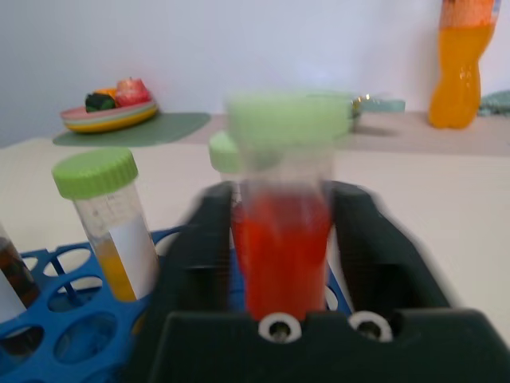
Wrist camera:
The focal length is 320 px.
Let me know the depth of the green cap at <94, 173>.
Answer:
about 13.0 cm
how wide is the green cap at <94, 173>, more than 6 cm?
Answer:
no
